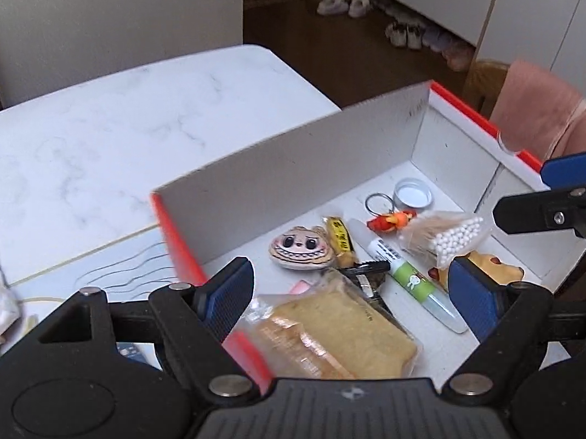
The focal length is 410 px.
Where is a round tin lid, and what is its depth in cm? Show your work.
Pixel: (414, 193)
Edges: (393, 191), (433, 197)
Size in the image = sqrt((433 - 393)^2 + (197 - 191)^2) = 40 px
True size ≈ 4.2 cm
Distance from the camera = focal length * true size / size in the image = 410 * 4.2 / 40 = 43.0 cm
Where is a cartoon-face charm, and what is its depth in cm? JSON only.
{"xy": [299, 248], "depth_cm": 31.9}
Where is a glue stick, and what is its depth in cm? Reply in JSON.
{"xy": [411, 284], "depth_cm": 32.8}
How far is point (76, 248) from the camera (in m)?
0.31
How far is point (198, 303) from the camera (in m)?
0.10
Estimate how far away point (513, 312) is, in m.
0.08
